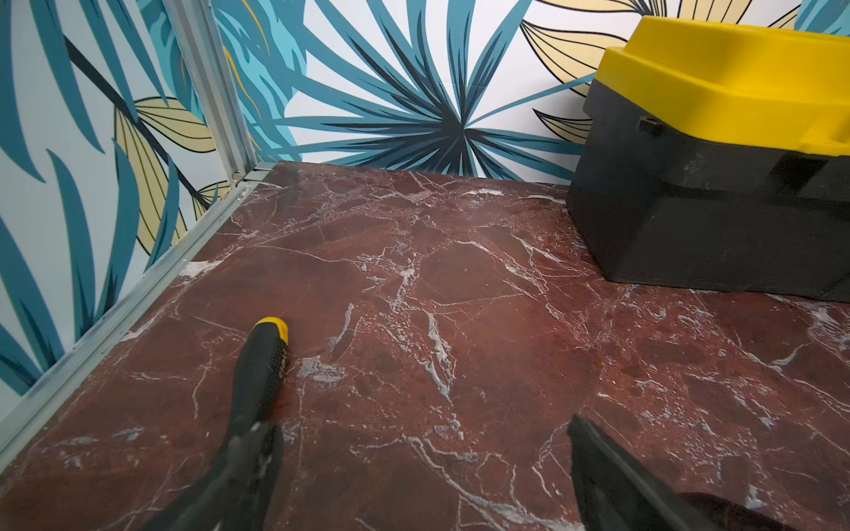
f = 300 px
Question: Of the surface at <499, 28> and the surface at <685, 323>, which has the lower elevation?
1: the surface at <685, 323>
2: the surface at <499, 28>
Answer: 1

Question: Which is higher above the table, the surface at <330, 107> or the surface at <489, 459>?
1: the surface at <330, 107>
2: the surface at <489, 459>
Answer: 1

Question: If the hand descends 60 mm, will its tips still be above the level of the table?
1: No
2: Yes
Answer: 2

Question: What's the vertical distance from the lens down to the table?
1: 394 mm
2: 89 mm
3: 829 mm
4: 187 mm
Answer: 4

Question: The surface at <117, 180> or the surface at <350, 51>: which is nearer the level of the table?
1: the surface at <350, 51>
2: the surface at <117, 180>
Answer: 2

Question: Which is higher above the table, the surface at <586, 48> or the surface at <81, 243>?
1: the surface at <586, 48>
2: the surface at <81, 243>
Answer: 1

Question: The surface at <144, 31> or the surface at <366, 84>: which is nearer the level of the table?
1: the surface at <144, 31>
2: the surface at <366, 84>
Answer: 2

